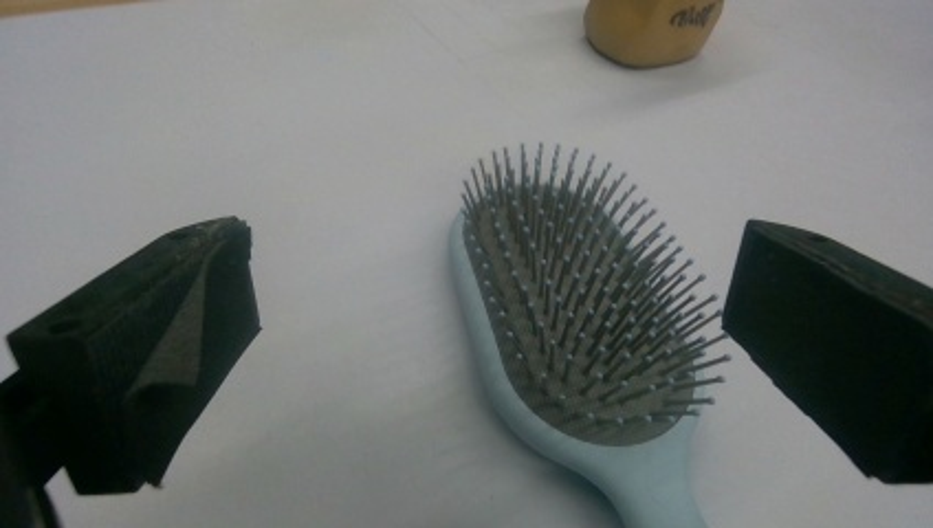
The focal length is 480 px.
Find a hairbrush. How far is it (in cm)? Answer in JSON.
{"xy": [584, 313], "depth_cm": 15.2}
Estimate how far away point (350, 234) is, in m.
0.20
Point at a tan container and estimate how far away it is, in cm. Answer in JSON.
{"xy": [650, 34], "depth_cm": 28.6}
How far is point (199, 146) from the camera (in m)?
0.23
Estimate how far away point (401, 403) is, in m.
0.15
